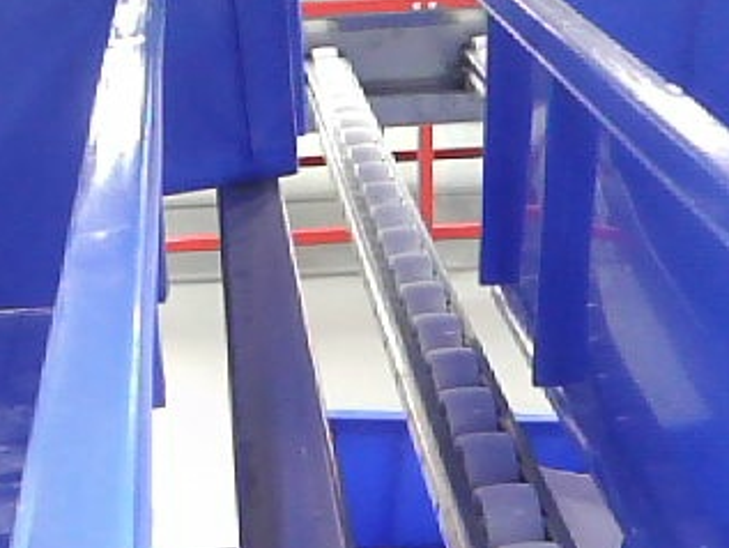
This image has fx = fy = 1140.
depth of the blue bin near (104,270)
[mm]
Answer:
244 millimetres.
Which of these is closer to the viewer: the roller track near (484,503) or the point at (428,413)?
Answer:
The roller track near (484,503).
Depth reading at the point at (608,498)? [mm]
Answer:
449 millimetres.
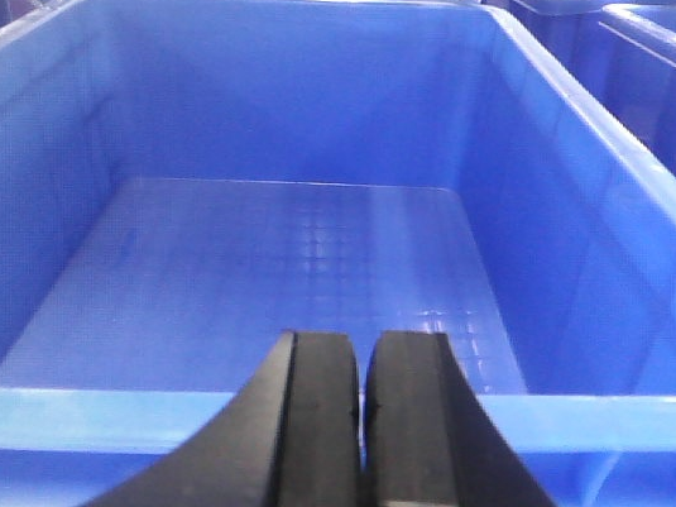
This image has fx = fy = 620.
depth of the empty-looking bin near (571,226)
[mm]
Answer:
295 millimetres.
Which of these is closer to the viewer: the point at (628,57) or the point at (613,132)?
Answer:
The point at (613,132).
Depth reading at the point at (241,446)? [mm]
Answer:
82 millimetres.
